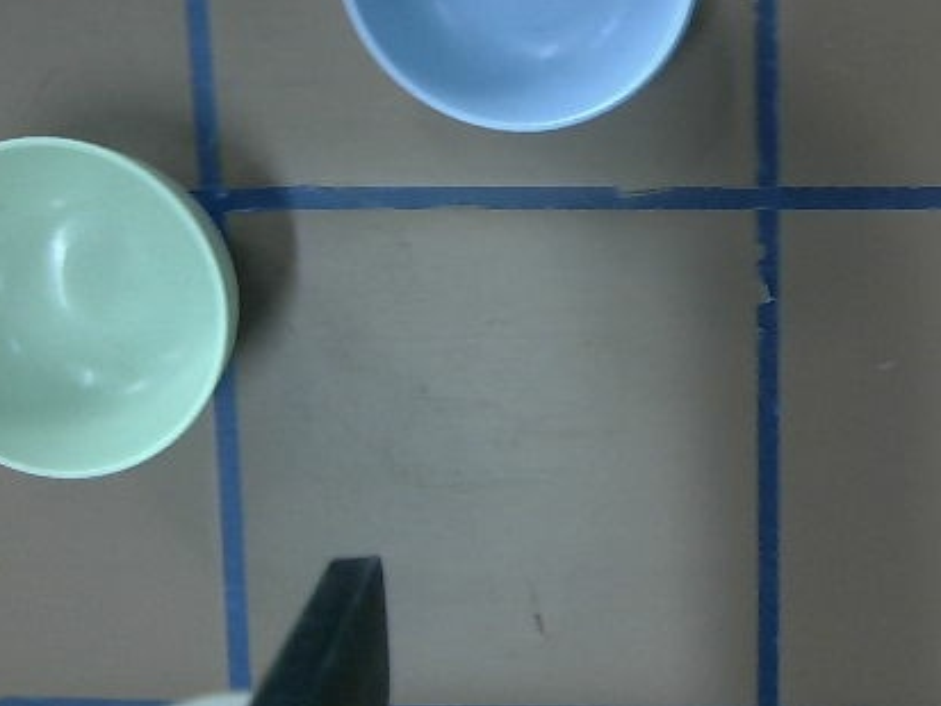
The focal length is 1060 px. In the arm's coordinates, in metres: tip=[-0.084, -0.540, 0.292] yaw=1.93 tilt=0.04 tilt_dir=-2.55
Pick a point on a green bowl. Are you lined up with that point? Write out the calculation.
Green bowl: pixel (62, 290)
Where the gripper would land: (660, 281)
Gap right in the image ≈ -0.260 m
Gap up in the image ≈ 0.002 m
Image right, in the arm's axes = (cos(yaw), sin(yaw)) = (cos(1.93), sin(1.93)) = (-0.352, 0.936)
Image up, in the arm's axes = (-sin(yaw), cos(yaw)) = (-0.936, -0.352)
Move = gap right × image right + gap up × image up = -0.260 × (-0.352, 0.936) + 0.002 × (-0.936, -0.352) = (0.090, -0.244) m
Target = tip + move = (-0.084, -0.540) + (0.090, -0.244) = (0.006, -0.784) m
Length of the move = √(0.090² + (-0.244)²) = 0.260 m
Lined up (within 0.02 m)? 0.260 ≥ 0.02, so no
